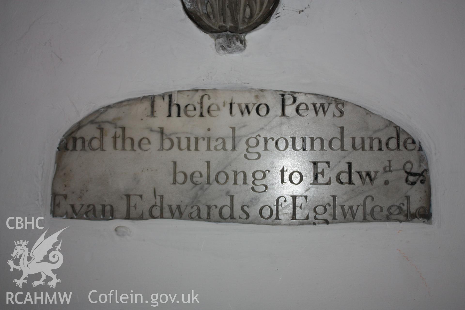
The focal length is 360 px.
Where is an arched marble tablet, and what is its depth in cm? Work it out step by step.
Position in the image: (241, 162)
Opposite edges: (57, 156), (425, 165)
Size in pixels = sqrt((425 - 57)**2 + (165 - 156)**2) = 368 px
True size ~ 60.0 cm
Depth = focal length * true size / size in pixels = 360 * 60.0 / 368 = 58.7 cm
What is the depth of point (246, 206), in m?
0.586
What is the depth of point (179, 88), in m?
0.601
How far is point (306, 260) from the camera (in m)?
0.583
